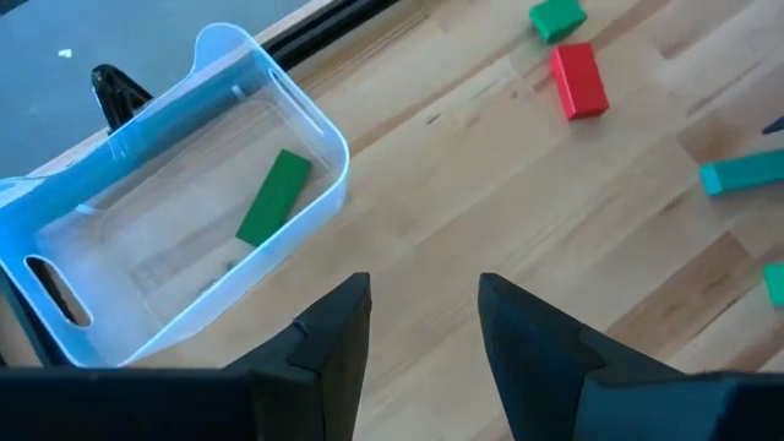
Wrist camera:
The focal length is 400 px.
- Hand placement for shoving the plain block @ (741, 173) away from the gripper: right or left side of it, from the camera's view?
[A] right [B] left
- B
- If a cloth is pulled across the picture starting from the left edge, which gets covered first: the plain block @ (741, 173) or the green block @ (265, 218)?
[A] the green block [B] the plain block
- A
- If I crop the image to keep only what lies left of the gripper, will the red cube @ (572, 59) still be in the crop?
[A] no [B] yes
- A
- If the green block @ (265, 218) were turned to face the red cube @ (572, 59), would it be facing to the left or right in the photo?
[A] left [B] right
- B
- Would a line sliding down from the top of the photo reach the green block @ (265, 218) before the red cube @ (572, 59)?
[A] no [B] yes
- A
